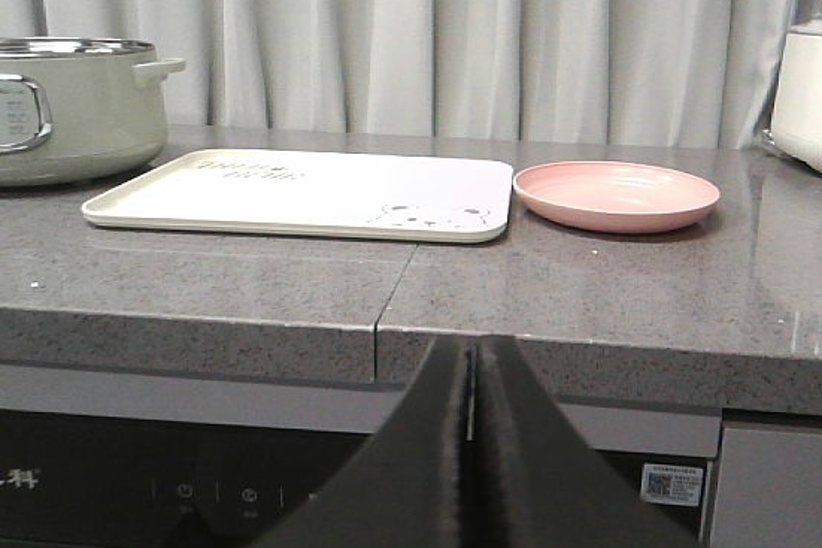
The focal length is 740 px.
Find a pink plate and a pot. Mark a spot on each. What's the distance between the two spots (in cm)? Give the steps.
Pink plate: pixel (619, 197), depth ≈ 76.4 cm
Pot: pixel (79, 100), depth ≈ 73.2 cm
Offset in the image plane ≈ 54.6 cm
Depth offset = 76.4 − 73.2 = 3.2 cm
Total distance = √(offset in the image plane² + depth offset²) = √(54.6² + 3.2²) = 54.7 cm
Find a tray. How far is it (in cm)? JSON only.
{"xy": [212, 190], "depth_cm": 76.1}
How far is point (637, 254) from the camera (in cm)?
62.0
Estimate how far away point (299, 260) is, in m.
0.587
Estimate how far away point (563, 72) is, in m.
1.070
